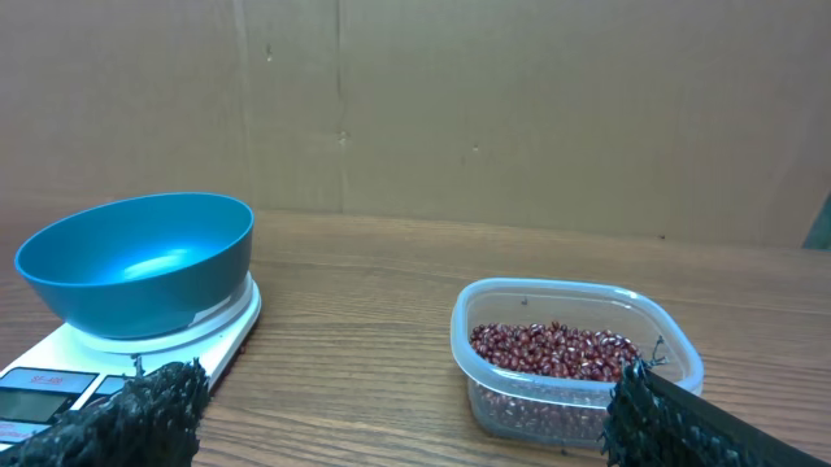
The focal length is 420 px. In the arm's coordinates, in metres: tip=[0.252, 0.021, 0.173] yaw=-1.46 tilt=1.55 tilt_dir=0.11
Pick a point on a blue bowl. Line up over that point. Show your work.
Blue bowl: pixel (136, 263)
Going straight down, the gripper lands: below the image
Error right in the image ~ -0.260 m
Error up in the image ~ 0.275 m
Image right, in the arm's axes = (cos(yaw), sin(yaw)) = (cos(-1.46), sin(-1.46)) = (0.111, -0.994)
Image up, in the arm's axes = (-sin(yaw), cos(yaw)) = (0.994, 0.111)
Move = error right * image right + error up * image up = -0.260 * (0.111, -0.994) + 0.275 * (0.994, 0.111) = (0.244, 0.289) m
Goal = tip + move = (0.252, 0.021) + (0.244, 0.289) = (0.496, 0.310) m
Distance to move = sqrt(0.244**2 + 0.289**2) = 0.378 m
Lined up before the move (within 0.02 m)? 0.378 >= 0.02, so no
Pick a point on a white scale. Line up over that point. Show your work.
White scale: pixel (73, 370)
Going straight down, the gripper lands: below the image
Error right in the image ~ -0.247 m
Error up in the image ~ 0.163 m
Image right, in the arm's axes = (cos(yaw), sin(yaw)) = (cos(-1.46), sin(-1.46)) = (0.111, -0.994)
Image up, in the arm's axes = (-sin(yaw), cos(yaw)) = (0.994, 0.111)
Move = error right * image right + error up * image up = -0.247 * (0.111, -0.994) + 0.163 * (0.994, 0.111) = (0.135, 0.264) m
Goal = tip + move = (0.252, 0.021) + (0.135, 0.264) = (0.387, 0.285) m
Distance to move = sqrt(0.135**2 + 0.264**2) = 0.297 m
Lined up before the move (within 0.02 m)? 0.297 >= 0.02, so no
